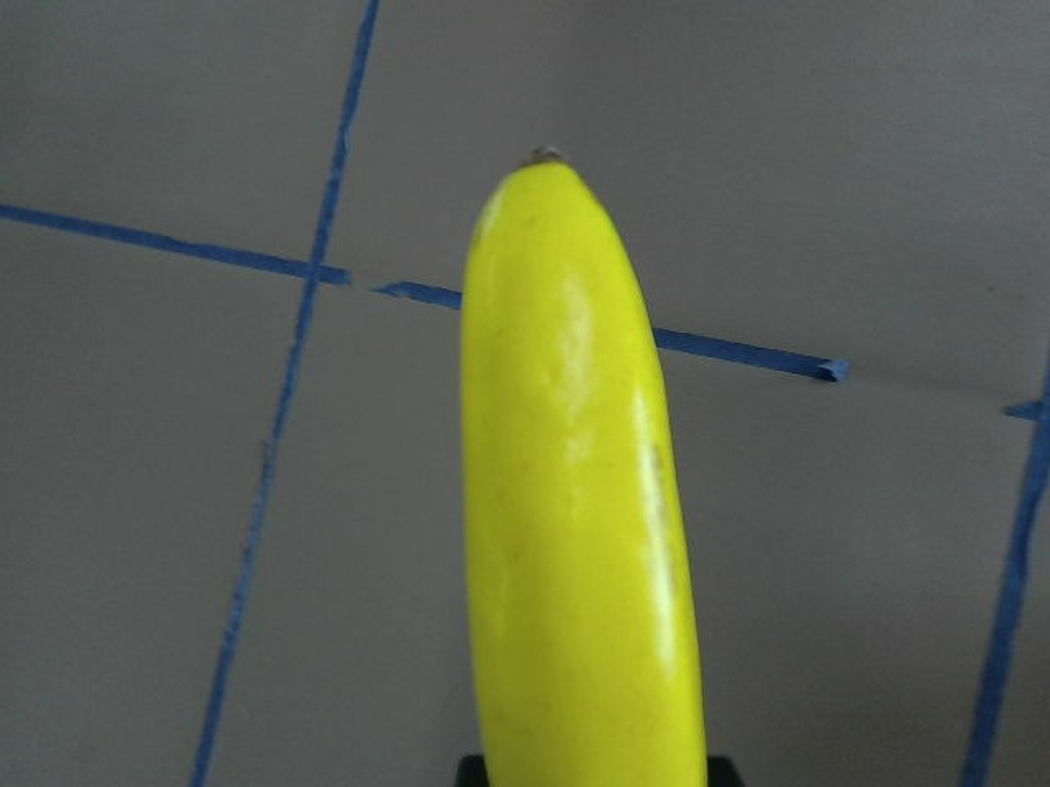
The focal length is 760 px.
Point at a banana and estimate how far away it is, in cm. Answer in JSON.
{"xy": [584, 655], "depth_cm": 11.8}
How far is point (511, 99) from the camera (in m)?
0.44
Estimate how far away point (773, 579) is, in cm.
37.6
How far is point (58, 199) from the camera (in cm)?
54.3
